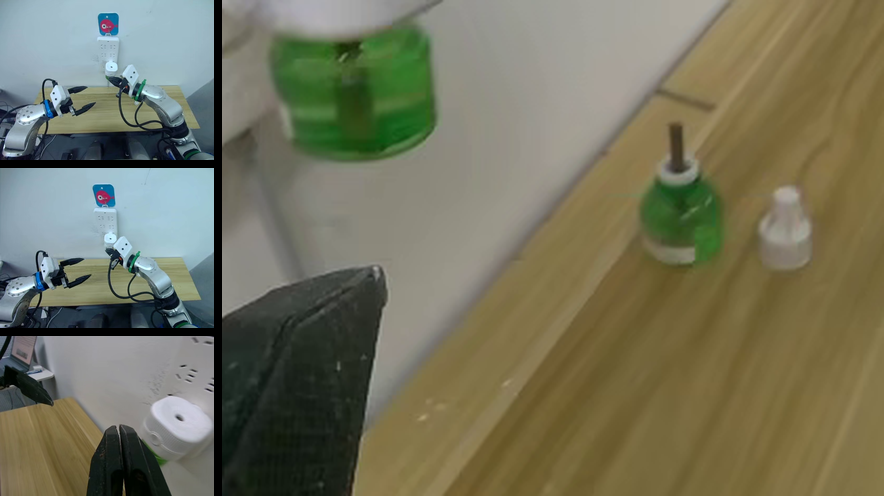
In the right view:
1. I want to know how far the small white cap at 783,228 is from the camera.
A: 415 mm B: 2413 mm C: 1342 mm D: 747 mm
A
2. Distance of the small white cap at 783,228 relative to the green bottle at 348,93?
A: 512 mm B: 263 mm
B
3. To pick up the small white cap at 783,228, how wide is it across?
A: 4 mm B: 7 mm C: 13 mm D: 26 mm
D
4. If you measured the small white cap at 783,228 with a tape, what would you get along its longest side?
A: 21 mm B: 43 mm
B
5. open gripper how much for the green bottle at 348,93?
A: 26 mm B: 38 mm
B
